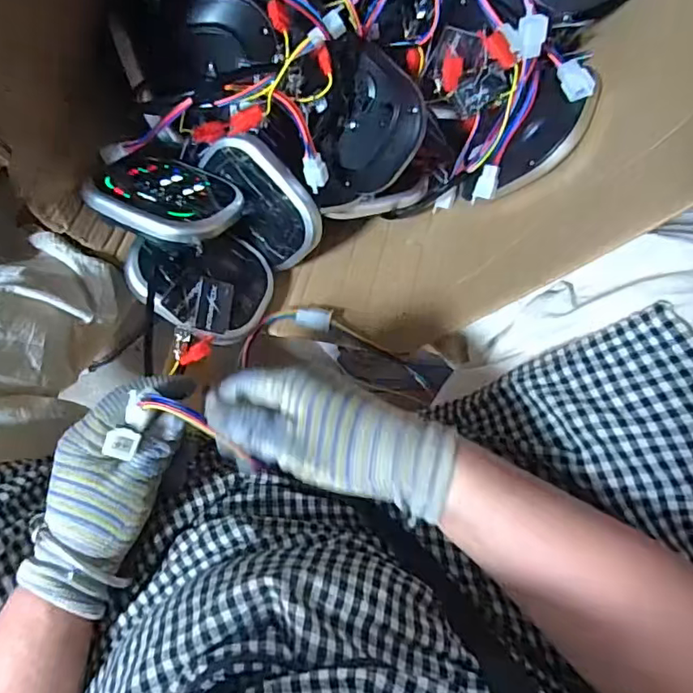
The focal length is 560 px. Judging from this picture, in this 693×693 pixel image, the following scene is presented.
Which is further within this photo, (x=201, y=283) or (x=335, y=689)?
(x=201, y=283)

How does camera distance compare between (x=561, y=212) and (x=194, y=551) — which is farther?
(x=561, y=212)

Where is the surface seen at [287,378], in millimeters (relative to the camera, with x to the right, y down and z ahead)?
(-36, 18, 331)

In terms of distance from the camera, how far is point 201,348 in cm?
51.3

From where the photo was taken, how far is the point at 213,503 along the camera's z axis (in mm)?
389

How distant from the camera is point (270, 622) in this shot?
0.996 ft

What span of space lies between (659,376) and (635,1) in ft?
1.177

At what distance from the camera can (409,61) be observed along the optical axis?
1.846 feet

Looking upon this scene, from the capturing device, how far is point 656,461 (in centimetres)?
35.4

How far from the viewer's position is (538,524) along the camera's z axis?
0.300 m

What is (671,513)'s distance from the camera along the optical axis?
35.7 cm

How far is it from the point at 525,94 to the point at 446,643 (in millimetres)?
428

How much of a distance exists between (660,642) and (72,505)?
12.11 inches

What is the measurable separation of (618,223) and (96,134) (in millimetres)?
438

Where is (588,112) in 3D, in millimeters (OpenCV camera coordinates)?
(201, -200, 488)

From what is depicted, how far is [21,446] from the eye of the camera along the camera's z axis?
0.390 metres

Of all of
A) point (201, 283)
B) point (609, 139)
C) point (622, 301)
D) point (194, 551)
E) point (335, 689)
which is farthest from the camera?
point (201, 283)

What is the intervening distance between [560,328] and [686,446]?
4.24 inches

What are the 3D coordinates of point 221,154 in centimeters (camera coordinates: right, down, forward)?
(-12.6, -19.3, 53.5)

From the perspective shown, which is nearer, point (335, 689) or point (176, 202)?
point (335, 689)

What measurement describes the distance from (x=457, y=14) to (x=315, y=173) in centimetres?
21.2

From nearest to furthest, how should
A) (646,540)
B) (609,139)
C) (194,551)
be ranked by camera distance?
(646,540) < (194,551) < (609,139)

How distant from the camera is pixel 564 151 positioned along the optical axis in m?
0.491
